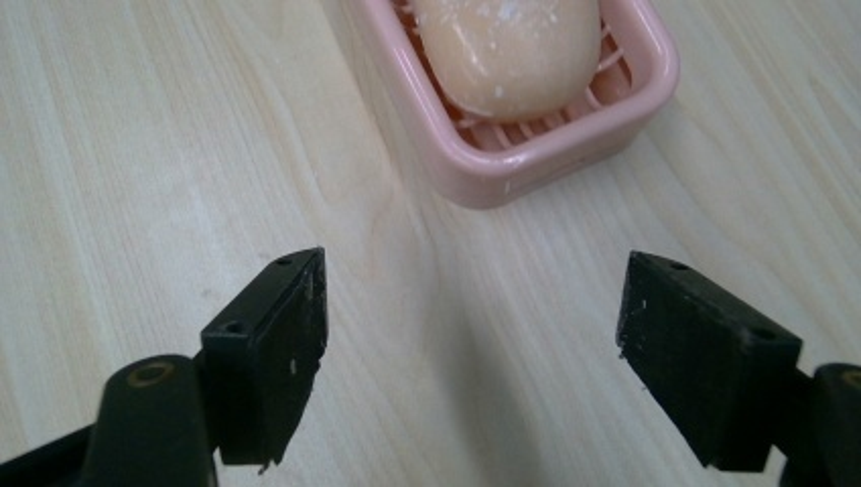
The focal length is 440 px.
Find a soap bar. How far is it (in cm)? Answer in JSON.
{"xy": [512, 49], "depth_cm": 12.8}
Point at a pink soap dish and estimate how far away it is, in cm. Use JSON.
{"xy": [492, 161], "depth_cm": 13.2}
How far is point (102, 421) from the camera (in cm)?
5.4
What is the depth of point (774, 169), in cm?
16.7
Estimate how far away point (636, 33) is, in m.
0.14
